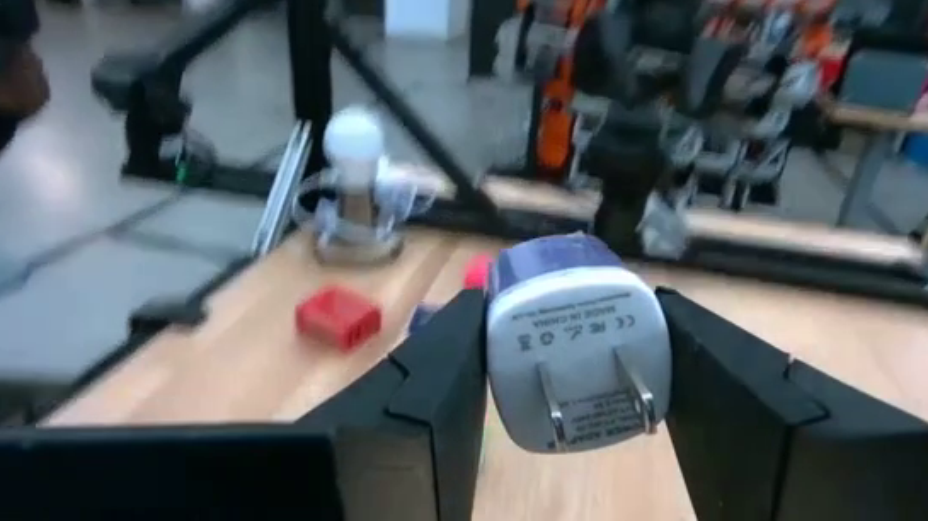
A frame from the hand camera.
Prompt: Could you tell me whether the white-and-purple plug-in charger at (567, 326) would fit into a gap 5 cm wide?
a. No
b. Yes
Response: b. Yes

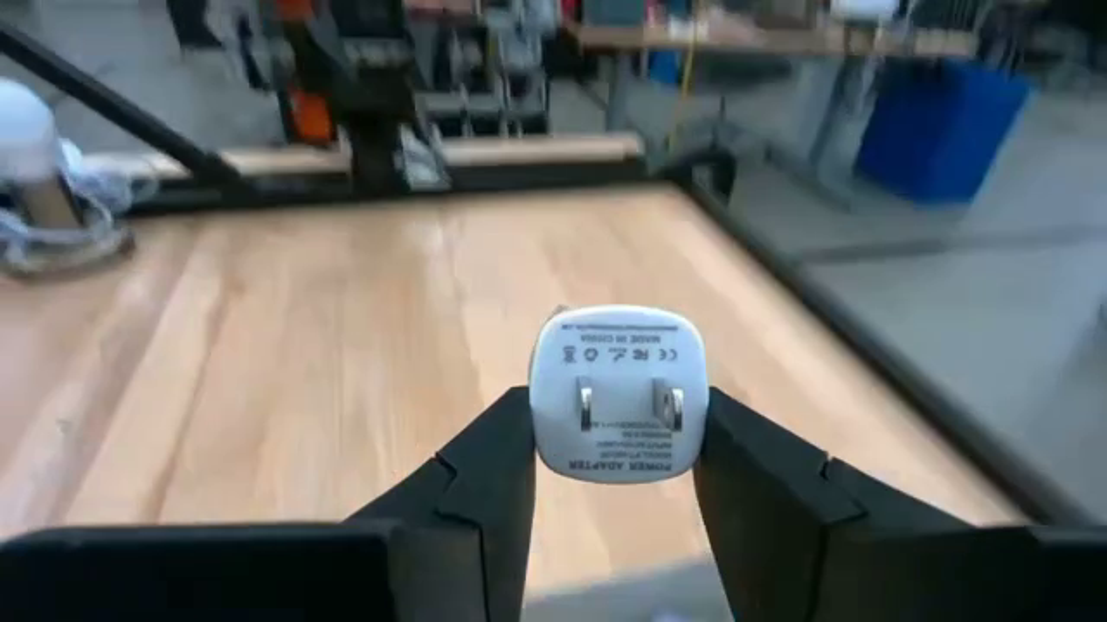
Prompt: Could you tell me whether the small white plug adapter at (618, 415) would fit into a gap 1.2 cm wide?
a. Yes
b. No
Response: b. No

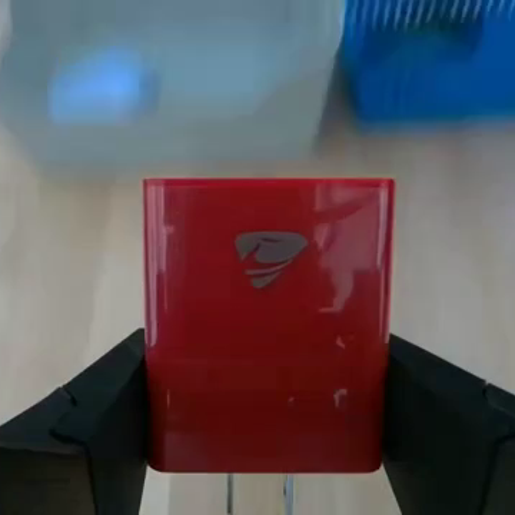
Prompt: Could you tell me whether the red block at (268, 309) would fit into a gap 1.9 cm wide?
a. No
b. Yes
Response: a. No

